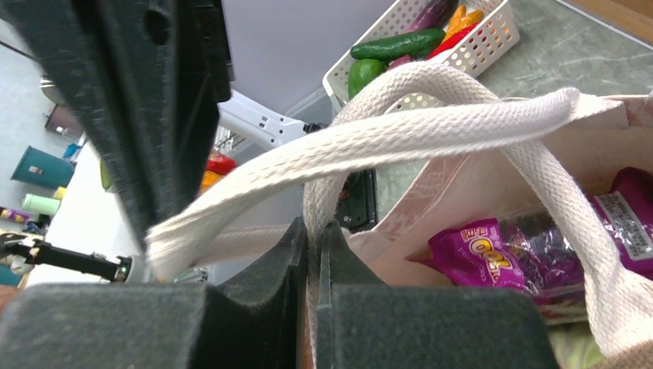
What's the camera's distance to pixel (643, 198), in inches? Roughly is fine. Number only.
8
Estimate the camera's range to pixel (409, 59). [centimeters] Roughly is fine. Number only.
60
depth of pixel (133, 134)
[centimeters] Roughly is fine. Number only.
11
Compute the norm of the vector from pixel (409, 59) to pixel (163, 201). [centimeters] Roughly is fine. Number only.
57
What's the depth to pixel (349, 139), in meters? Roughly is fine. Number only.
0.09
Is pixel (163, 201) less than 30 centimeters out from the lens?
Yes
